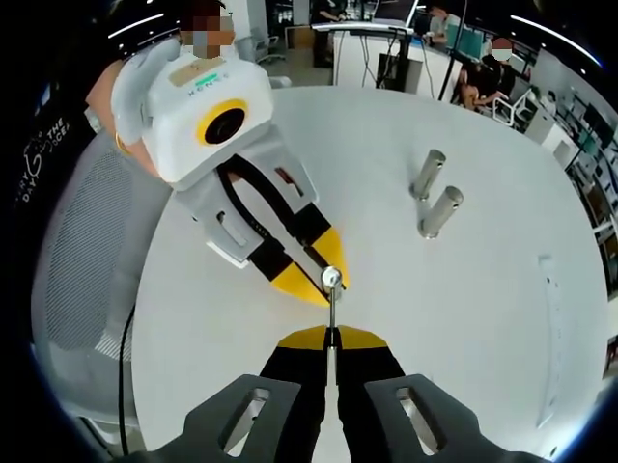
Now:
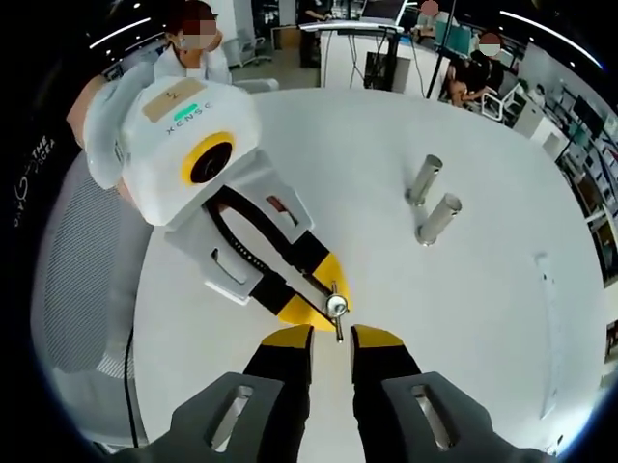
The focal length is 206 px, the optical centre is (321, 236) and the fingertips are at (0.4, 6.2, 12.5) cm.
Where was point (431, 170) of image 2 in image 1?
[434, 164]
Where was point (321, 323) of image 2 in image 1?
[314, 298]
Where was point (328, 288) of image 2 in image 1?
[325, 261]
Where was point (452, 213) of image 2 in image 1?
[454, 204]
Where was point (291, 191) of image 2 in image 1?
[298, 163]
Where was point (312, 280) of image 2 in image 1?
[311, 252]
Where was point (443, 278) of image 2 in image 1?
[445, 272]
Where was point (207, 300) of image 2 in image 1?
[210, 273]
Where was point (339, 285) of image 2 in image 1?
[336, 260]
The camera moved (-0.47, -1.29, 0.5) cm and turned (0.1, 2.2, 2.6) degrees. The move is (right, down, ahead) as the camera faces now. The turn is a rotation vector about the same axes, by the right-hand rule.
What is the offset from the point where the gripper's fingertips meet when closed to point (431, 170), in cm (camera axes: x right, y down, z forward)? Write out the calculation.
In image 1: (434, 164)
Lens distortion: too large to triangulate
Estimated depth: about 18.1 cm
Right of the camera: about 11.1 cm
Down from the camera: about -6.7 cm
From the fingertips = (right, down, depth) - fingertips = (11.1, -6.7, 18.1) - (0.4, 6.2, 12.5) = (10.7, -12.9, 5.6) cm
If I closed now, would that point be between the fingertips? no
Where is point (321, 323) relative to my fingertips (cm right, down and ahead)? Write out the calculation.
In image 1: (314, 298)
Lens distortion: too large to triangulate
Estimated depth: about 13.4 cm
Right of the camera: about -0.1 cm
Down from the camera: about 6.1 cm
From the fingertips = (right, down, depth) - fingertips = (-0.1, 6.1, 13.4) - (0.4, 6.2, 12.5) = (-0.5, -0.1, 0.9) cm
If I closed now, would that point be between the fingertips? maybe
